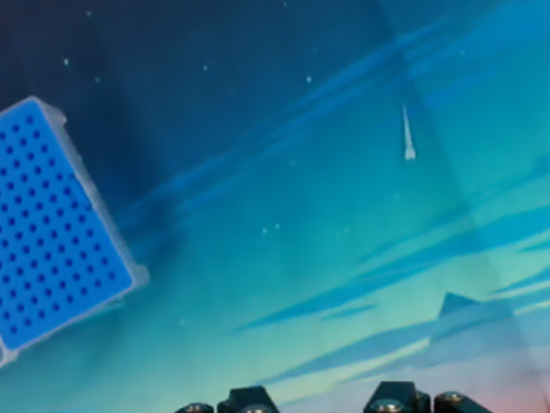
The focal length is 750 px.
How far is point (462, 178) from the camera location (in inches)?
17.52

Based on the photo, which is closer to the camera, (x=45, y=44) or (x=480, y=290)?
(x=480, y=290)

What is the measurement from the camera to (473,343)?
0.442 m

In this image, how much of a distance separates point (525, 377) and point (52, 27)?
1.166 feet

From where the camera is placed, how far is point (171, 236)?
465 mm

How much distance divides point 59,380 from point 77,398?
16mm

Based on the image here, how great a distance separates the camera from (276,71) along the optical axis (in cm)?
45.9

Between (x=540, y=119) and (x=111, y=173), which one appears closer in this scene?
(x=540, y=119)

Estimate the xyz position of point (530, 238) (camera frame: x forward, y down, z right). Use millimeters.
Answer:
(440, 19, 152)

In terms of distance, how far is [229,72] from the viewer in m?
0.463

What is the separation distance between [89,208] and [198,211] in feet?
0.212

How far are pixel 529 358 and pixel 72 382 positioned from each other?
0.274m

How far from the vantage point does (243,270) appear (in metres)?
0.459

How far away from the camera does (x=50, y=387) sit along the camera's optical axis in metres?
0.471

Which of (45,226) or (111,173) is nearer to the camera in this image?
(45,226)

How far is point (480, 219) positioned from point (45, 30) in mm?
289

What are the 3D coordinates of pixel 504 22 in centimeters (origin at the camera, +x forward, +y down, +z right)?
(44.4, -11.0, 13.7)

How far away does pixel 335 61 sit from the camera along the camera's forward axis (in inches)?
17.92

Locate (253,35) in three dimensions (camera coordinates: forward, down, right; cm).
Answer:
(46.1, -10.4, -1.3)

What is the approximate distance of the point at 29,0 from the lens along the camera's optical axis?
1.567 ft

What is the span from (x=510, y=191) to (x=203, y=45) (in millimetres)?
206
